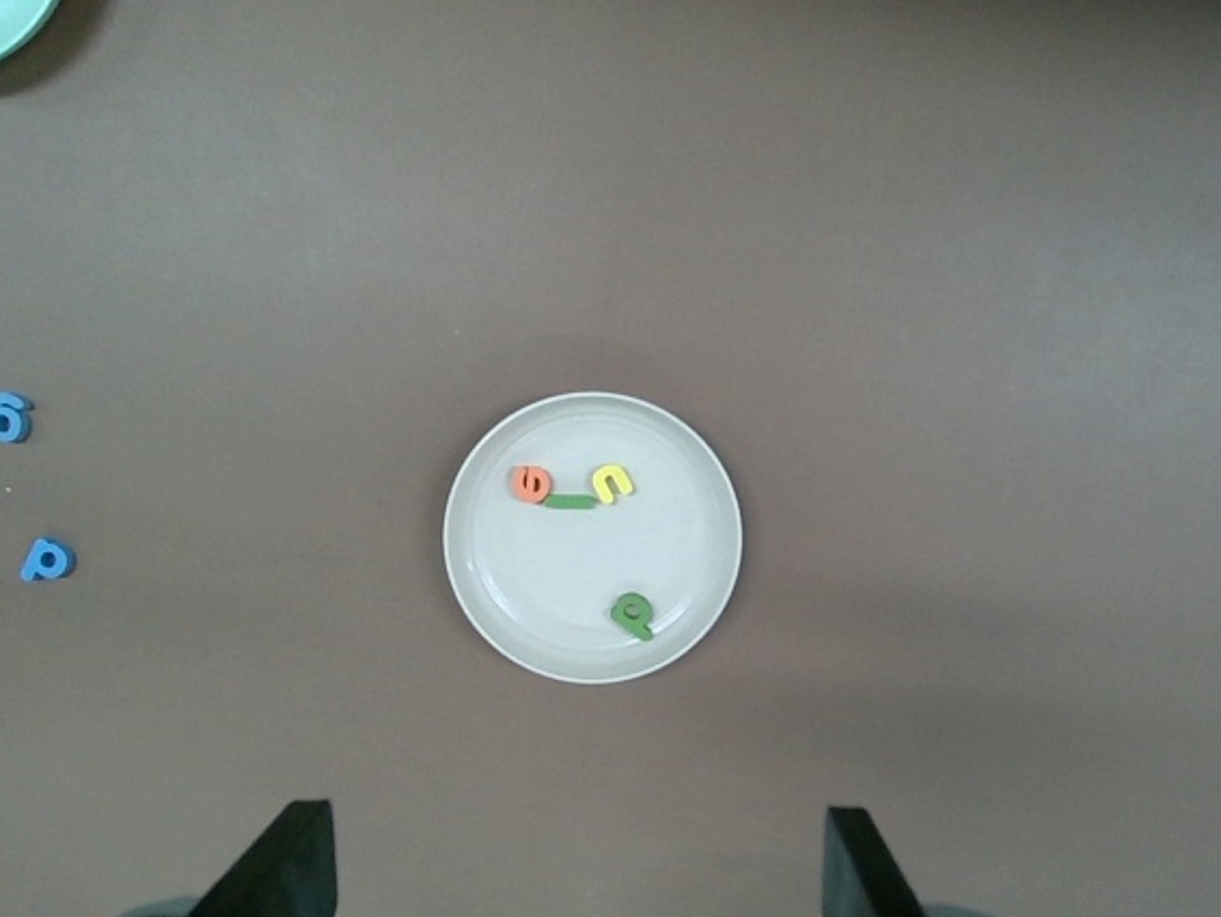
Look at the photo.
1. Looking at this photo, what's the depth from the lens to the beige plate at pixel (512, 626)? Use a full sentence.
The beige plate at pixel (512, 626) appears at a camera distance of 586 mm.
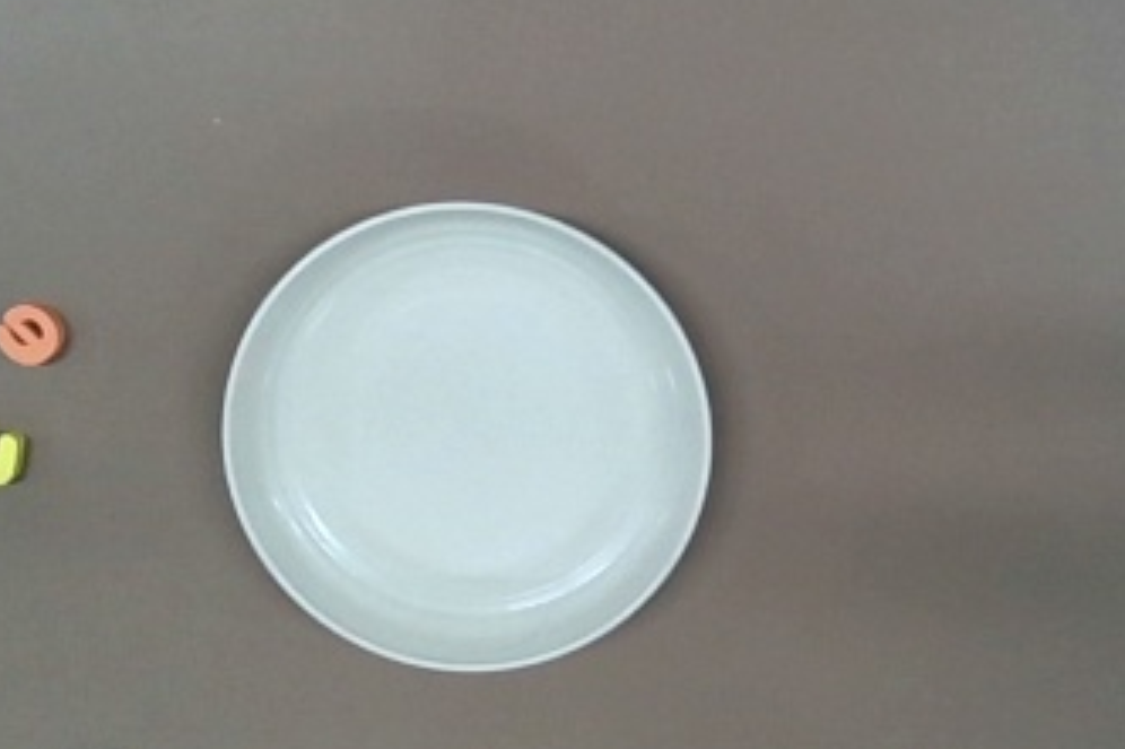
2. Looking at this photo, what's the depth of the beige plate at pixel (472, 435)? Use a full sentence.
The beige plate at pixel (472, 435) appears at a camera distance of 556 mm.
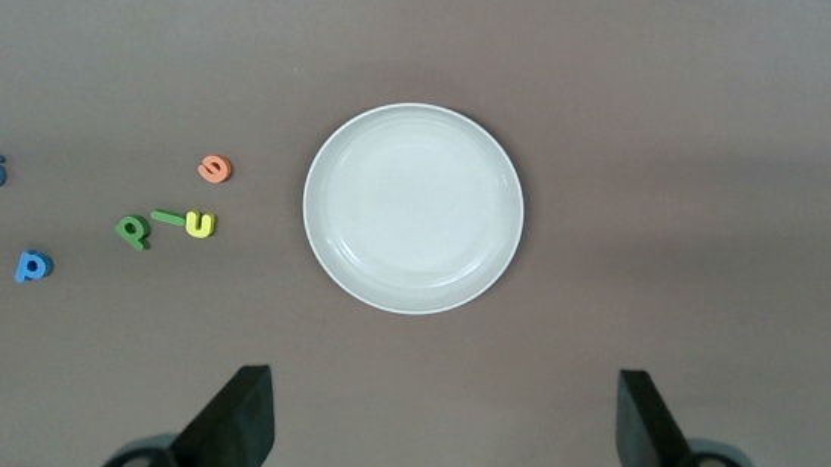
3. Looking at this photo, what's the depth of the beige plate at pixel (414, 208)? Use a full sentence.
The beige plate at pixel (414, 208) appears at a camera distance of 552 mm.
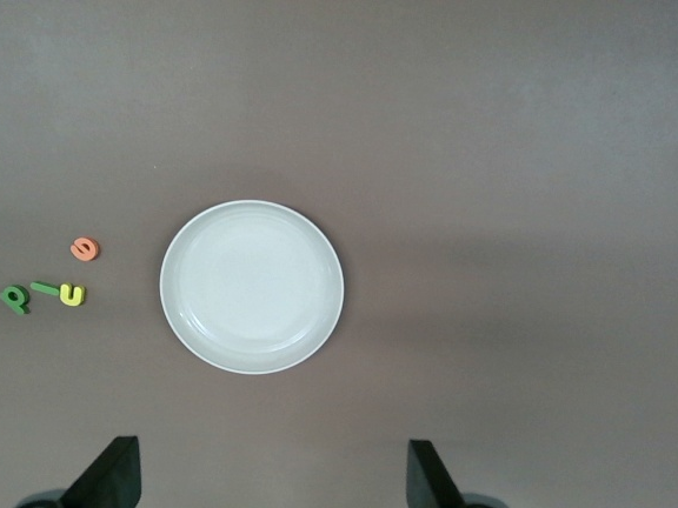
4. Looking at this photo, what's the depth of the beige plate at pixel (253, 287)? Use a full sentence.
The beige plate at pixel (253, 287) appears at a camera distance of 517 mm.
